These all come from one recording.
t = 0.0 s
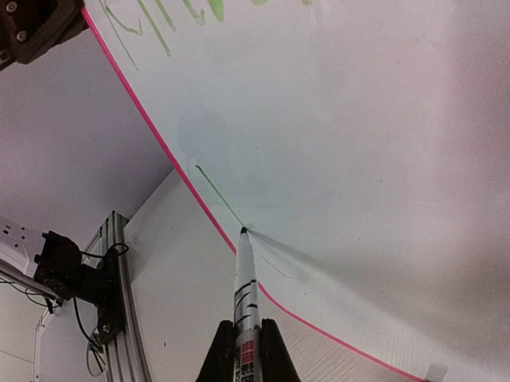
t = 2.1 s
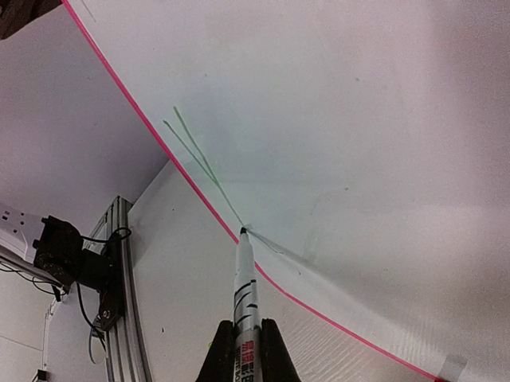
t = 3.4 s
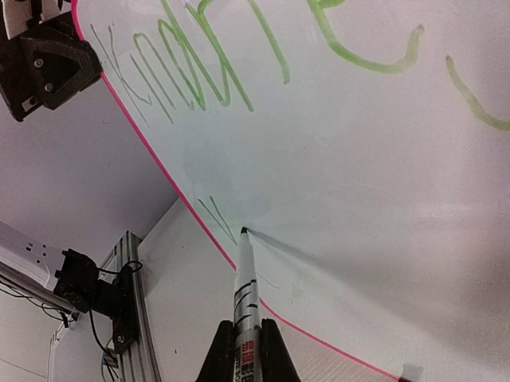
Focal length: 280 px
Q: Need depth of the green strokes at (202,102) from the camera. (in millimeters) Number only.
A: 95
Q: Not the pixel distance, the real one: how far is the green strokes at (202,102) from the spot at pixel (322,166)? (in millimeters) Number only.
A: 49
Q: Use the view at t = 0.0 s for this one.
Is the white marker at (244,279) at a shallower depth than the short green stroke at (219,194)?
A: yes
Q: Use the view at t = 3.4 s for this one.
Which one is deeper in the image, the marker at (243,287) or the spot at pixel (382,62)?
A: marker at (243,287)
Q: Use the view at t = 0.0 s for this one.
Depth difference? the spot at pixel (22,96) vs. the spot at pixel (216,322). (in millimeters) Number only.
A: 89
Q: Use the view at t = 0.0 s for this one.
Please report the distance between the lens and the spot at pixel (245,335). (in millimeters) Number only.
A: 82
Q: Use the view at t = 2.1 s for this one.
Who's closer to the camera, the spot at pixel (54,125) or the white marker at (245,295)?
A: white marker at (245,295)
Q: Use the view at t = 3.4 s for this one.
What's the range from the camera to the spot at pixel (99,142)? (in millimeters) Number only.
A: 510
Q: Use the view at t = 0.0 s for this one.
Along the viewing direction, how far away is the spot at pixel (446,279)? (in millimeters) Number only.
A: 66
